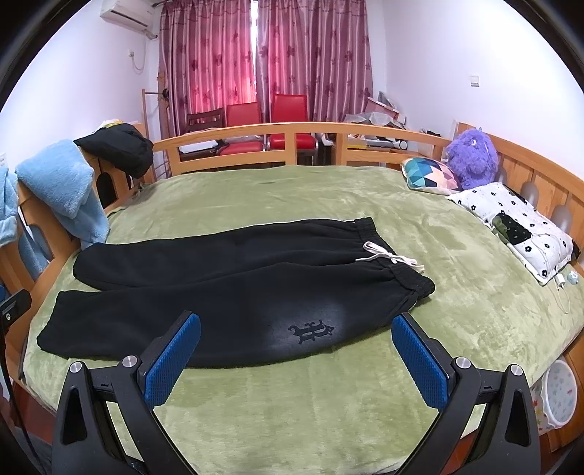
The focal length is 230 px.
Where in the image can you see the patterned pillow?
(515, 227)

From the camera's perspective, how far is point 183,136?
100.4 centimetres

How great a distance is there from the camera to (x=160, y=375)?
6.5cm

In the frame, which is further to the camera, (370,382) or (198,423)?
(370,382)

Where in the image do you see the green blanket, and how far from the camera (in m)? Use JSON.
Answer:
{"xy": [329, 409], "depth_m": 0.258}

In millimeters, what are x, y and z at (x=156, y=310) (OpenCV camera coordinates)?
(-285, 127, 385)

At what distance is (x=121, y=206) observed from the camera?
867 millimetres

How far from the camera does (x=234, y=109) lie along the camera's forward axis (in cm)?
195.5

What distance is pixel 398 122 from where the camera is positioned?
71.90 inches

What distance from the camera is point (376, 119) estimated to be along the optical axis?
5.820 ft

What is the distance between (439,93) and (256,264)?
6.312ft

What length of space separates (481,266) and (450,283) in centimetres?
18.4

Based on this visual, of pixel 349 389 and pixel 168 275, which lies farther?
pixel 168 275

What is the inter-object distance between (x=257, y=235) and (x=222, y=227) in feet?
0.463

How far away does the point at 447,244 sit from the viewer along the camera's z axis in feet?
1.930

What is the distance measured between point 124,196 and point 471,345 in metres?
1.473

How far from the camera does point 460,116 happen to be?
42.30 inches

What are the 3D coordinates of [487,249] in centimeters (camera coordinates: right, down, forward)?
(66.0, 0.6, 56.3)

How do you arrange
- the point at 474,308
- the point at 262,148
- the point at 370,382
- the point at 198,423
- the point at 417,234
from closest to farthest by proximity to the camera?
the point at 198,423
the point at 370,382
the point at 474,308
the point at 417,234
the point at 262,148
